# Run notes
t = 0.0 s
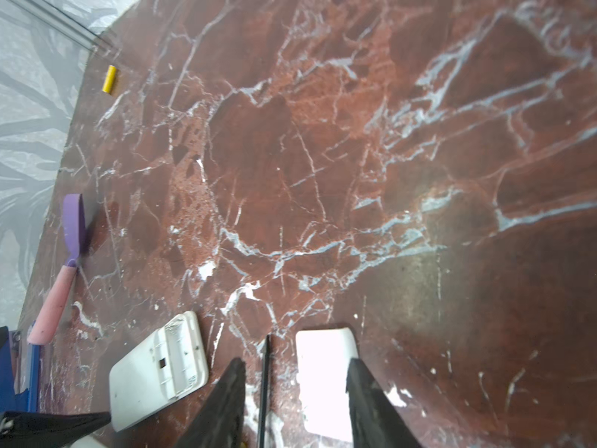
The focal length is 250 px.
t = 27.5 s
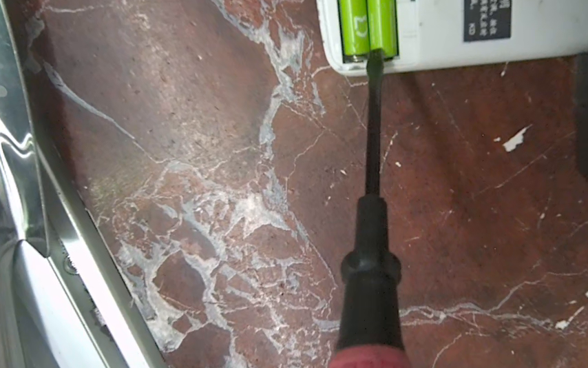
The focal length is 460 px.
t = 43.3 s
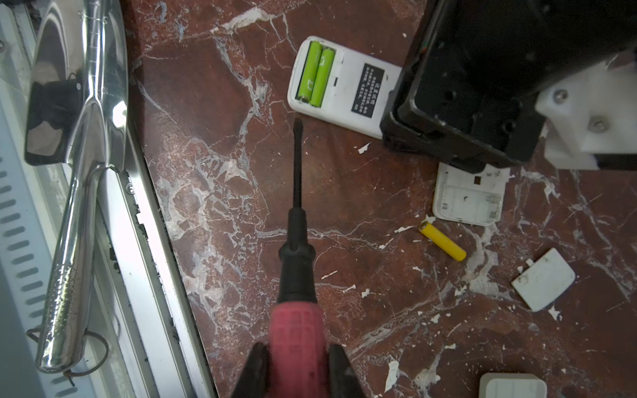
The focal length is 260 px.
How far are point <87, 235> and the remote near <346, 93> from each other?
About 23 centimeters
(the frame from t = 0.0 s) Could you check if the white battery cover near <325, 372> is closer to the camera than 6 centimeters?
No
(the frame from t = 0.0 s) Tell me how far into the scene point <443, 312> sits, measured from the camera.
About 12 centimeters
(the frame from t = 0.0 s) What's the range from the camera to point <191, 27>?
About 30 centimeters
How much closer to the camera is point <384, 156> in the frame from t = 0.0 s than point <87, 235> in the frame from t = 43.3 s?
4 centimeters
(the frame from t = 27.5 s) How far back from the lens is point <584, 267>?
About 19 centimeters
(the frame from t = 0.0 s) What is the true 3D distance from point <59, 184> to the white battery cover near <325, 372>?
About 64 centimeters
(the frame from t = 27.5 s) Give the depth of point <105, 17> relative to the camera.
About 20 centimeters
